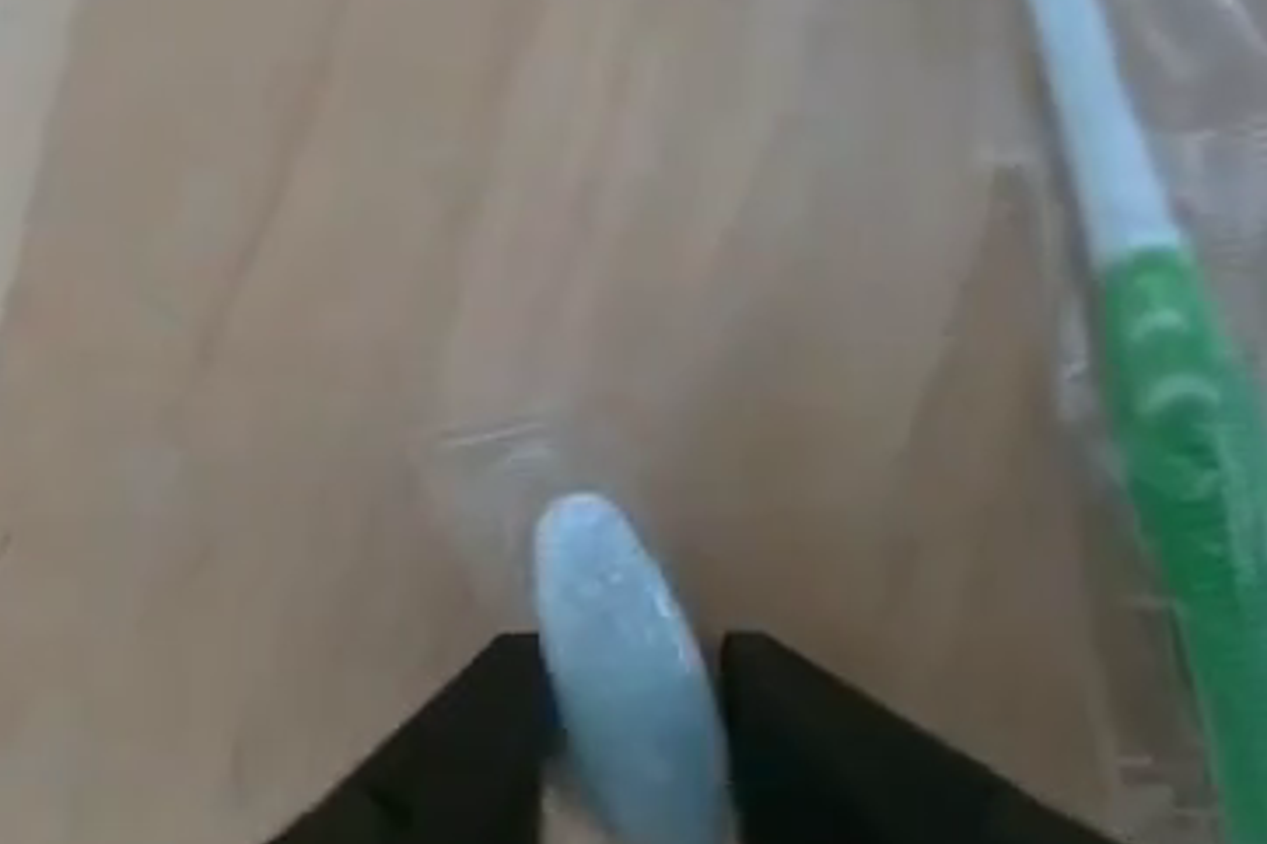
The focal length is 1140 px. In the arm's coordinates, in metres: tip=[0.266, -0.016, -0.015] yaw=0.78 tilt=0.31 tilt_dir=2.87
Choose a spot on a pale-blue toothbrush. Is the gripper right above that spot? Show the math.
Pale-blue toothbrush: pixel (624, 656)
Going straight down, the gripper lands at: (624, 670)
Error right in the picture ≈ 0.001 m
Error up in the picture ≈ 0.005 m
Picture right, in the arm's axes = (cos(yaw), sin(yaw)) = (cos(0.78), sin(0.78)) = (0.711, 0.703)
Picture up, in the arm's axes = (-sin(yaw), cos(yaw)) = (-0.703, 0.711)
Move = error right × picture right + error up × picture up = 0.001 × (0.711, 0.703) + 0.005 × (-0.703, 0.711) = (-0.003, 0.004) m
Goal = tip + move = (0.266, -0.016) + (-0.003, 0.004) = (0.263, -0.012) m
Length of the move = √((-0.003)² + 0.004²) = 0.005 m
Lined up (within 0.02 m)? 0.005 < 0.02, so yes
